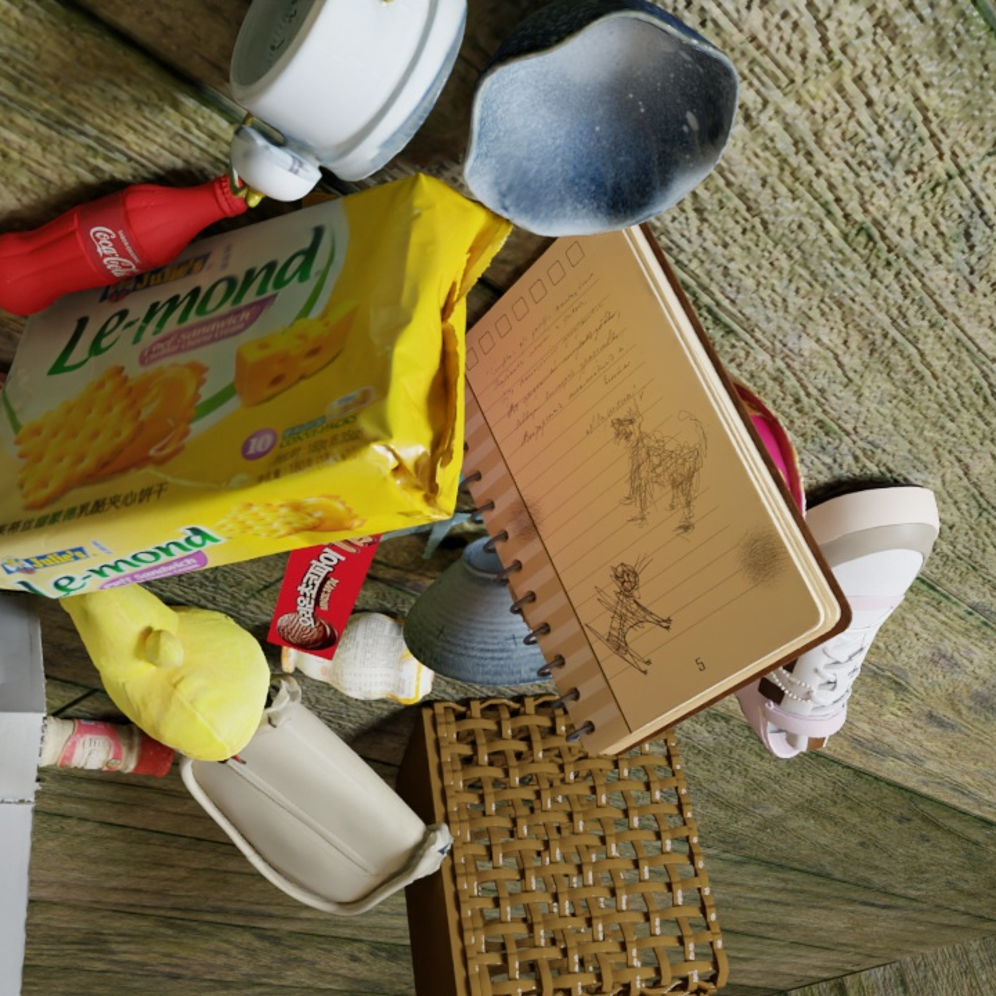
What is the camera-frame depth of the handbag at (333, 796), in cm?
100.4
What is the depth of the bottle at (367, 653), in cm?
91.3
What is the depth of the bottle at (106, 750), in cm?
101.6
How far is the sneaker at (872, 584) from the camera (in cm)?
92.8
